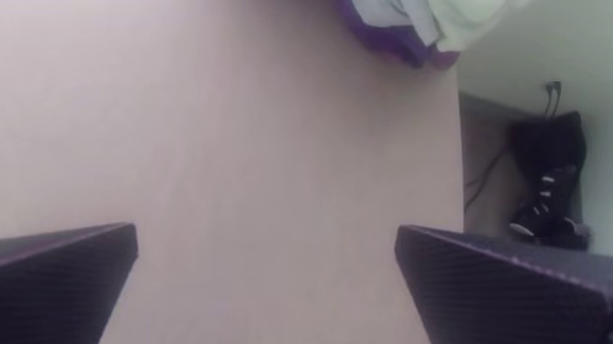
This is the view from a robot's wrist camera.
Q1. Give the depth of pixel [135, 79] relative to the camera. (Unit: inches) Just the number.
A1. 12.5

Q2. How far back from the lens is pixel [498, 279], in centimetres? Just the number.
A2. 6.9

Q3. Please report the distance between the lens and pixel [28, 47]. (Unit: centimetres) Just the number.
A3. 29.1

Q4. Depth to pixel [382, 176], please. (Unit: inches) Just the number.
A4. 14.5

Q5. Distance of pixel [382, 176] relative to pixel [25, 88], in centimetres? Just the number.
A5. 31.5

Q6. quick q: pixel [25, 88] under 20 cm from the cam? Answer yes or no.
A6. no

